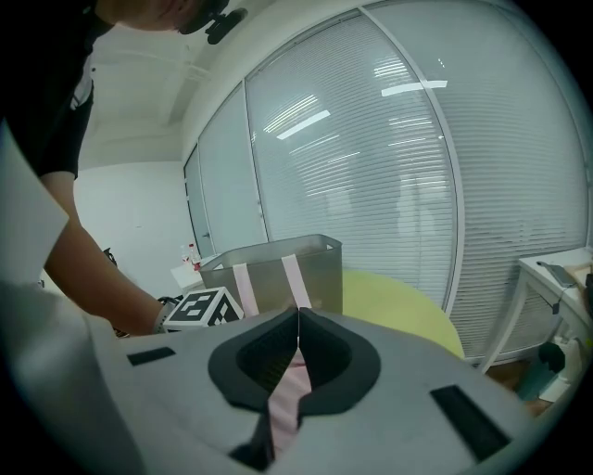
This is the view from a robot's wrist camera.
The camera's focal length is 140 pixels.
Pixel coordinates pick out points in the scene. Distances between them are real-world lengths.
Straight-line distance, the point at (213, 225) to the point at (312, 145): 143.8 cm.
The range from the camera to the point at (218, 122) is 112.4 cm.
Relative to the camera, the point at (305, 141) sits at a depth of 70.2 cm.
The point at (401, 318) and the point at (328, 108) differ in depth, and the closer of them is the point at (401, 318).
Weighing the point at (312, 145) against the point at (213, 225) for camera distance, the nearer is the point at (312, 145).
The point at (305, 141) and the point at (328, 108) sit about 22.4 cm from each other.
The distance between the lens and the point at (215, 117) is 114.0 cm.
